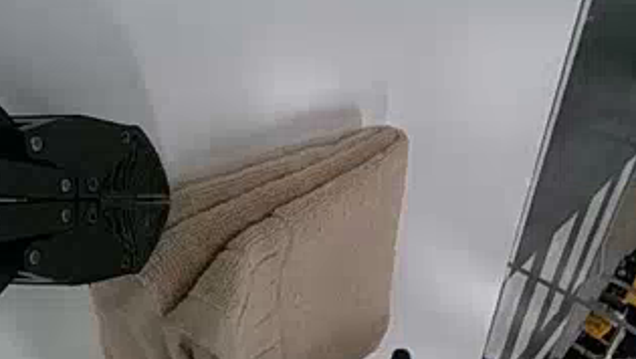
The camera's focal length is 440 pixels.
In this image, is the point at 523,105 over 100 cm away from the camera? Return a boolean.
false
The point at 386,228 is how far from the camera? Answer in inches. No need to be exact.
12
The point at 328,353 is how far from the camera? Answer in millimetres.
324
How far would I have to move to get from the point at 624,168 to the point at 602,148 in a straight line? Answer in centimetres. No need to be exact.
145
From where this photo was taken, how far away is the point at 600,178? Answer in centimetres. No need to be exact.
467
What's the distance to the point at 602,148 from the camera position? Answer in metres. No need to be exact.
4.28
